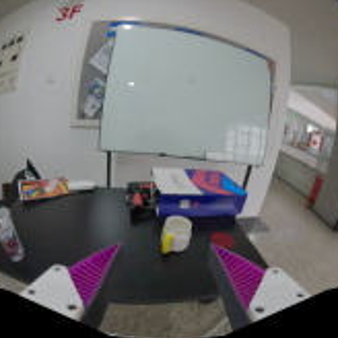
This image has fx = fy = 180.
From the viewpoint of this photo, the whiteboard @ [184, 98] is 109 centimeters away.
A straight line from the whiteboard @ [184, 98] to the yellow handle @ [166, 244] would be 91 centimeters long.
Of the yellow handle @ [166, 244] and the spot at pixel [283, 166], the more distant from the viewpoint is the spot at pixel [283, 166].
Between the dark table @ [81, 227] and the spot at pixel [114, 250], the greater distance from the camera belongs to the dark table @ [81, 227].
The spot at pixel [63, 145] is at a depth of 144 centimeters.
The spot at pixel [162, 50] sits 99 centimeters from the camera.
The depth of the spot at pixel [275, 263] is 142 centimeters.
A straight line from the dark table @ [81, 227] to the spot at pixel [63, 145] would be 120 centimeters long.
